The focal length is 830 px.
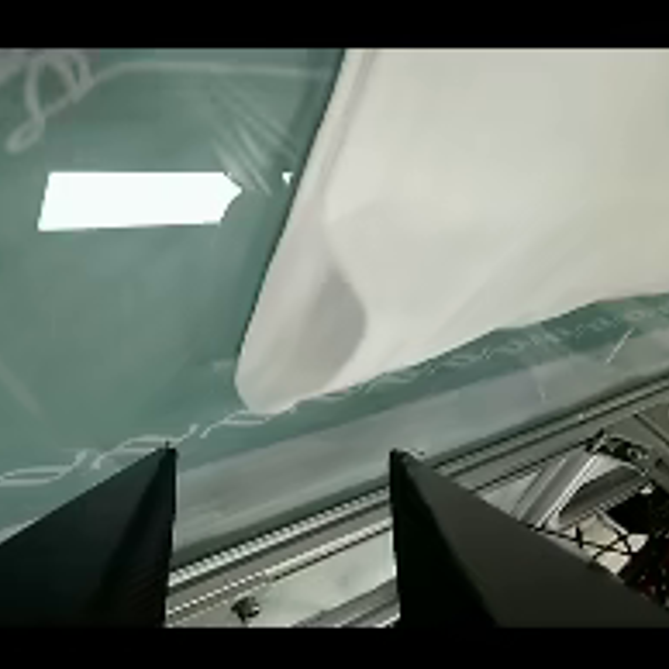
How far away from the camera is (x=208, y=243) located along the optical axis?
0.196 meters

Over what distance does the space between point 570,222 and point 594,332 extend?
10.8 cm

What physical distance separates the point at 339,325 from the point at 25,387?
10.0 cm

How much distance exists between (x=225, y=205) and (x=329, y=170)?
30 mm

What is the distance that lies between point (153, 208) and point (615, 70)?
0.153 metres

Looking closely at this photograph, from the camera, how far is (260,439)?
0.888 ft

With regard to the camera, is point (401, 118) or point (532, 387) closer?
point (401, 118)

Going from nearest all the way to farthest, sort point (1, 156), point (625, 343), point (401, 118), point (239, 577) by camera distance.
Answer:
1. point (1, 156)
2. point (401, 118)
3. point (239, 577)
4. point (625, 343)

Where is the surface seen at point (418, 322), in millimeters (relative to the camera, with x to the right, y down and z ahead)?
(29, -4, 283)

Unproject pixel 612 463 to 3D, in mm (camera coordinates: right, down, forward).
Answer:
(190, 89, 575)

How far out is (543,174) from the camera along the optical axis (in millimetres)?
268

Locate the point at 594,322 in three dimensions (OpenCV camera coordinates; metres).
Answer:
(0.119, -0.005, 0.386)

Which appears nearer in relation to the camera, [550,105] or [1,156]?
[1,156]

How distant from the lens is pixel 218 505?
0.282 metres

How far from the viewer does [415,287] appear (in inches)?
10.51

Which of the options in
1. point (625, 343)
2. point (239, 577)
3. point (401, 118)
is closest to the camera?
point (401, 118)

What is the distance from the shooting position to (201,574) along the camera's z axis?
0.963 feet

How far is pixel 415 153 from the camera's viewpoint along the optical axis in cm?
22.2

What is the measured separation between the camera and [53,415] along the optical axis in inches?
7.84

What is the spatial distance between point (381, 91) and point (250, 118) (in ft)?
0.119

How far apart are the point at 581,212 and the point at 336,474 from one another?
134 millimetres

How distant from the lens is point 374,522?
1.151 ft

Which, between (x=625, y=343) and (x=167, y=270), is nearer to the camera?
(x=167, y=270)
